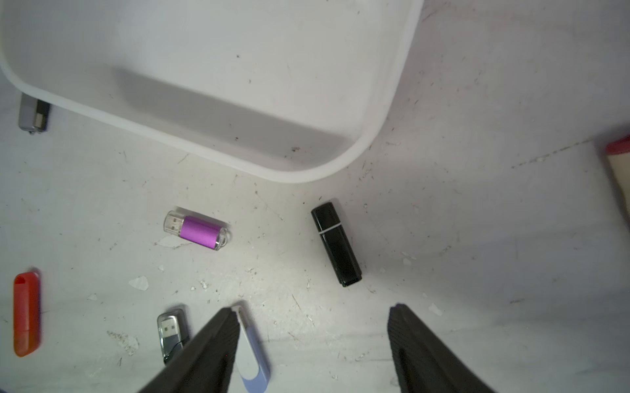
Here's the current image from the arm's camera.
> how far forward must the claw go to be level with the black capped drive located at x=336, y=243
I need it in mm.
About 68 mm.
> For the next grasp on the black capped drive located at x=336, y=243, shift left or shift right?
Right.
